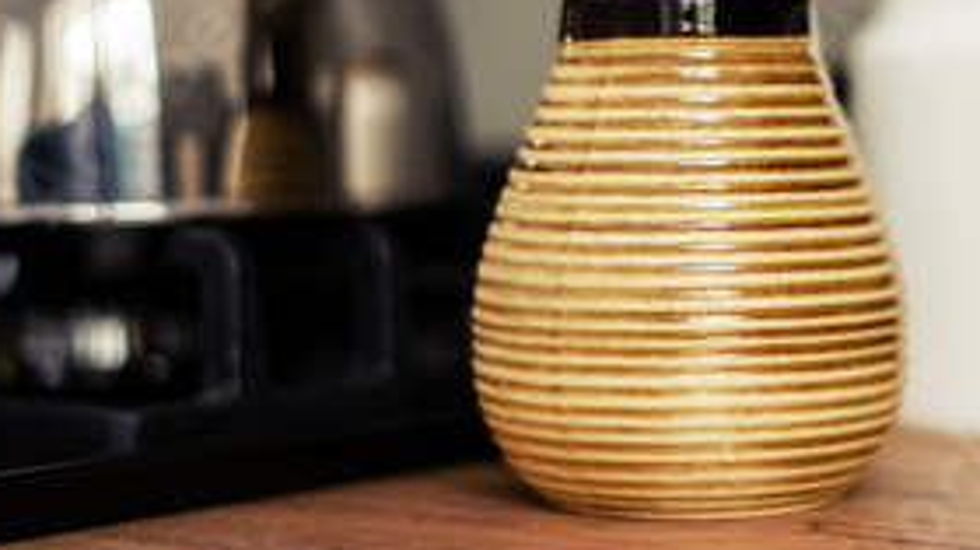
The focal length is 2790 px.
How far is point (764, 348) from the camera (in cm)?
59.3
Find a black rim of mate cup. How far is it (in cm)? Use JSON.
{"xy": [684, 12], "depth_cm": 60.3}
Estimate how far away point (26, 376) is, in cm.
71.8
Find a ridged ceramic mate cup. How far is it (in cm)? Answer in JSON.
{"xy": [691, 264], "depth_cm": 59.2}
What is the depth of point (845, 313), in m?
0.602
